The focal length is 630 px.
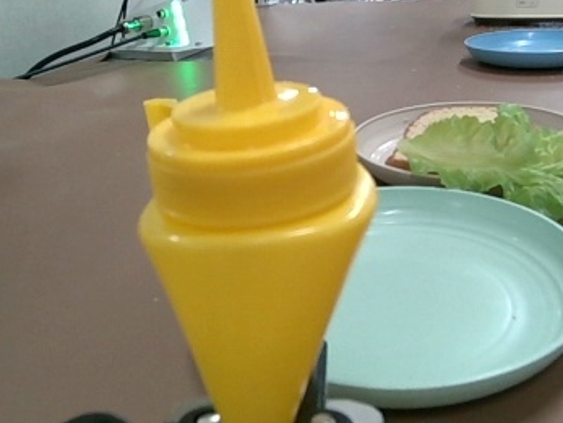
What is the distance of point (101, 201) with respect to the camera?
20.33 inches

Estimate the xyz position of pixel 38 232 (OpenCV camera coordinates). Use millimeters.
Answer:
(-176, 14, 475)

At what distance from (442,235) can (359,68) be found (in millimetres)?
540

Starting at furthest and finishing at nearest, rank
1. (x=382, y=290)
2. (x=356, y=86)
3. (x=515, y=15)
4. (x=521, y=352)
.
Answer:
(x=515, y=15), (x=356, y=86), (x=382, y=290), (x=521, y=352)

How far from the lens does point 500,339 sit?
301 millimetres

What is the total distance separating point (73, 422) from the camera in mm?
126

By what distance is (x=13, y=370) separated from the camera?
0.329m

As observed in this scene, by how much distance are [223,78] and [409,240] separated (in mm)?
300

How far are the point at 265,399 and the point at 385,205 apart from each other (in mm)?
305

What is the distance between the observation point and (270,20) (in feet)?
4.692

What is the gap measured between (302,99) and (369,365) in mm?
206

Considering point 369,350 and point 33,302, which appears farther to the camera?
point 33,302

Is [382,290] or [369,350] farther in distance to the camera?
[382,290]

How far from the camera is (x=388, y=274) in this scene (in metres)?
0.366

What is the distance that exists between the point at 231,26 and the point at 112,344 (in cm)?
26.3

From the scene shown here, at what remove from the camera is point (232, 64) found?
11.1 centimetres

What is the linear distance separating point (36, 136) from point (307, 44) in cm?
55.0

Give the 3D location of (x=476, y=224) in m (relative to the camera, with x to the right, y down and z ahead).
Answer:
(0.123, 0.008, 0.391)

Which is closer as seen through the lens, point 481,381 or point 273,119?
point 273,119

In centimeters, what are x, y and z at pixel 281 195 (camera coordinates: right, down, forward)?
(0.0, -0.3, 11.3)

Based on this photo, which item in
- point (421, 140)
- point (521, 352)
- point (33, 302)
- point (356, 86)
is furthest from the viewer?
point (356, 86)

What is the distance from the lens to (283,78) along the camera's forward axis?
86.7 cm

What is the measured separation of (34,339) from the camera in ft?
1.150
